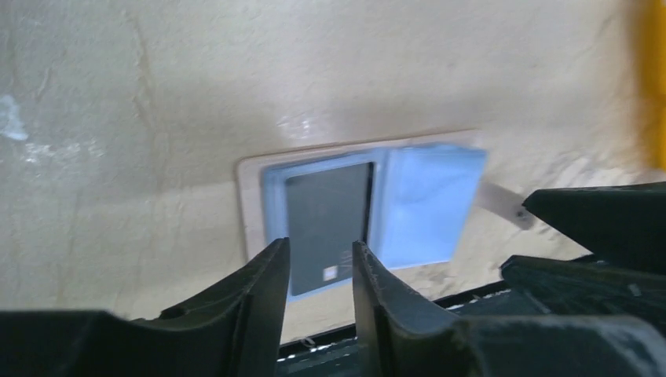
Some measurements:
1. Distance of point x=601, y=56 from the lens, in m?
0.240 metres
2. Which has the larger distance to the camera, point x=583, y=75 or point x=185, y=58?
point x=583, y=75
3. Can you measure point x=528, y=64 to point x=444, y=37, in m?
0.072 metres
